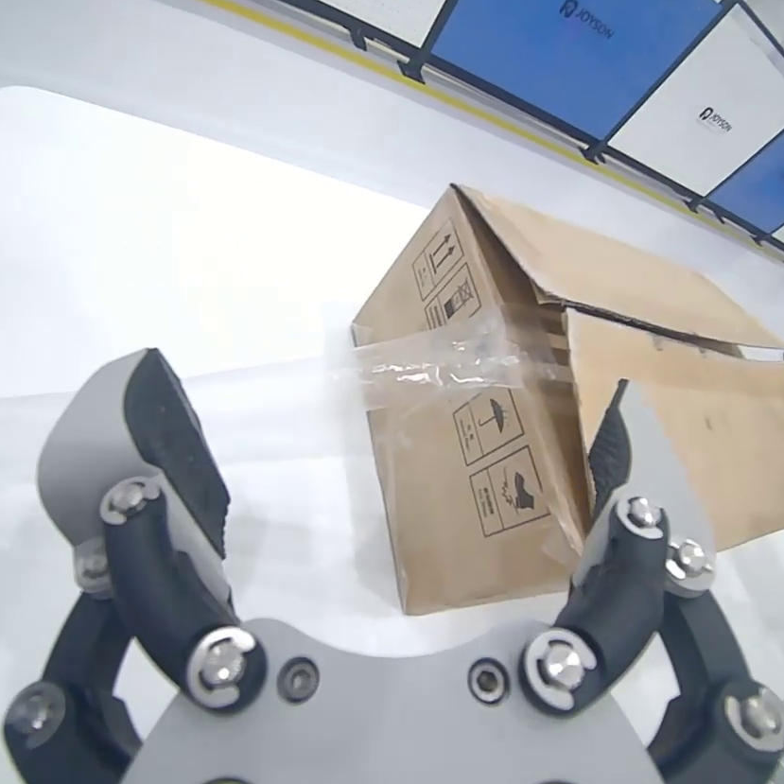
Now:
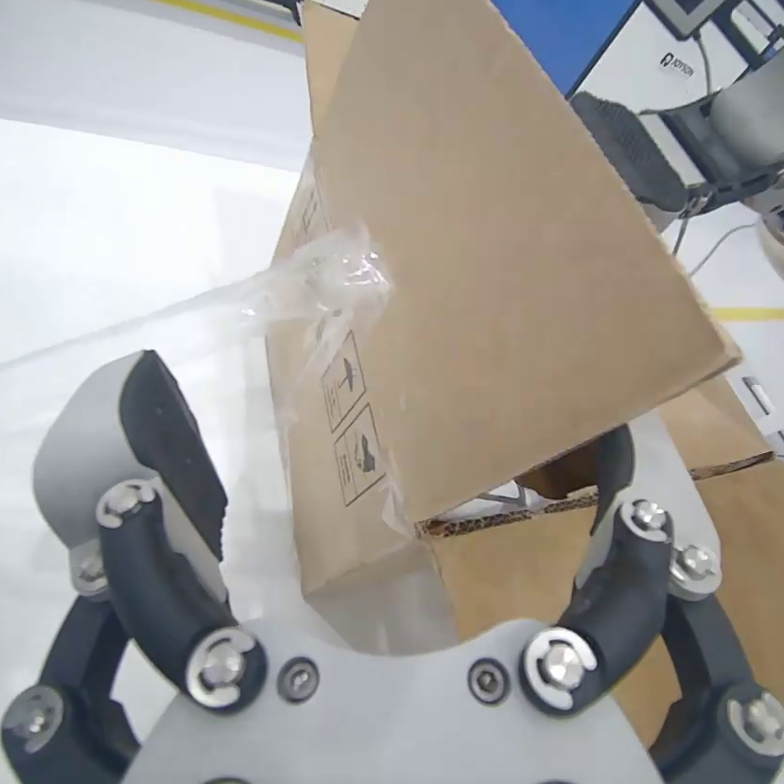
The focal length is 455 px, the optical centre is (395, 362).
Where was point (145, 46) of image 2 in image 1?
[211, 52]
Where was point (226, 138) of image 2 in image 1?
[280, 147]
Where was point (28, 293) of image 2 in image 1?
[154, 283]
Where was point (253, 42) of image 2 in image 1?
[313, 58]
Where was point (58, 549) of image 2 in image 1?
hidden
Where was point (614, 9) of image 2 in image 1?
[659, 61]
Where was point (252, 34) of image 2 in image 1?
[311, 50]
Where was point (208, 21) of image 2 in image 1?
[272, 33]
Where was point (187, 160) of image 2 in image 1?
[290, 172]
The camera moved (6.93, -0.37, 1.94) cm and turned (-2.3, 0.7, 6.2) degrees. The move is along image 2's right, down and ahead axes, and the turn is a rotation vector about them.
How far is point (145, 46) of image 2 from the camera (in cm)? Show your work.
In image 1: (211, 52)
Lens distortion: too large to triangulate
Estimated depth: about 151.6 cm
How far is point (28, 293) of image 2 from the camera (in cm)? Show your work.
In image 1: (154, 283)
Lens distortion: too large to triangulate
Estimated depth: about 30.9 cm
